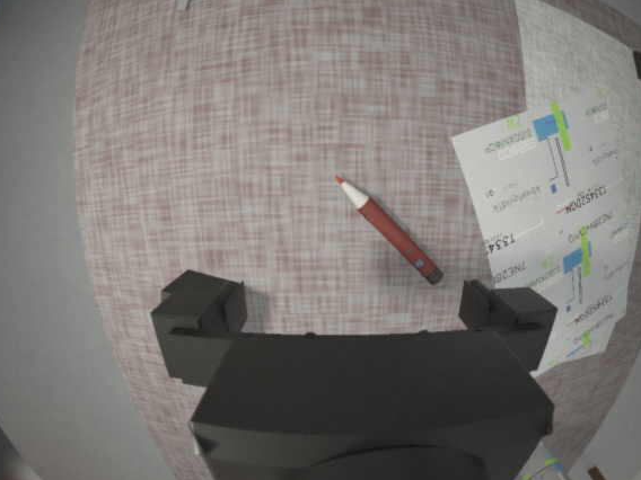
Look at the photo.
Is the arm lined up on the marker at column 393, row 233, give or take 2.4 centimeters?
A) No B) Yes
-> A
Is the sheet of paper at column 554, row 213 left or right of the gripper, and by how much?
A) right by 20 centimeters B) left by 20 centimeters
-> A
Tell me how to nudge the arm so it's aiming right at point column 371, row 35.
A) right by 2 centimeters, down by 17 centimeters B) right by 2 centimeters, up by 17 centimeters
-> B
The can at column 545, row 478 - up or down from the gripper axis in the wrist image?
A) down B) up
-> A
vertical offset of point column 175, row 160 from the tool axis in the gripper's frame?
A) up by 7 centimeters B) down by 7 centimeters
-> A
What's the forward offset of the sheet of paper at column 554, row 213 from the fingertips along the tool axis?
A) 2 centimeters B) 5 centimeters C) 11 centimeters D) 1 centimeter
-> C
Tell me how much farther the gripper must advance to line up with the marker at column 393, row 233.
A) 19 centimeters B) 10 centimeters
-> B
